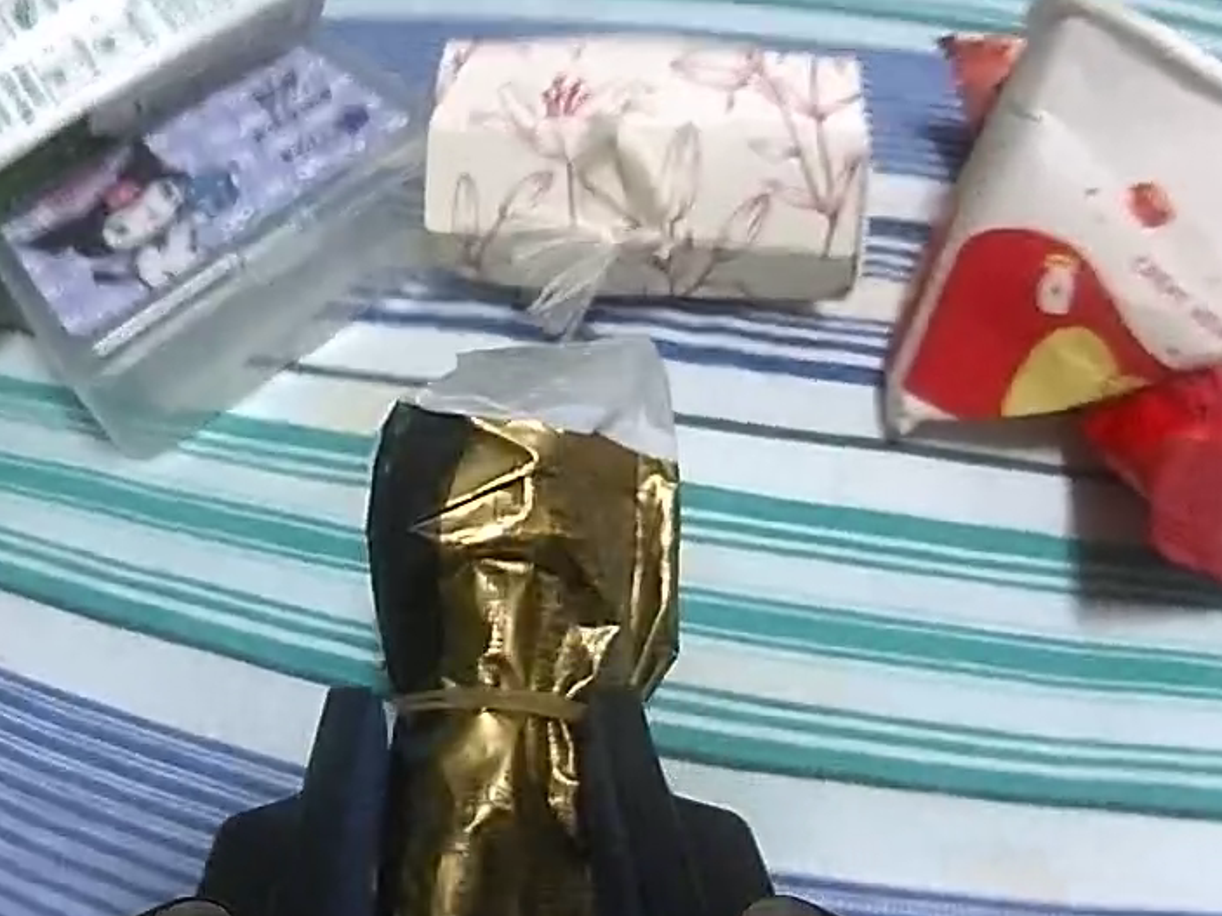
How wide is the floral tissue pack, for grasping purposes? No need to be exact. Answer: ~5cm
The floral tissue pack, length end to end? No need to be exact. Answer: ~8cm
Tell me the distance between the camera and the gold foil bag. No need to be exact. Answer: ~13cm
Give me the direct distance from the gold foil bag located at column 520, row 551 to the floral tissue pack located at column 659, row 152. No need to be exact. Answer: ~9cm
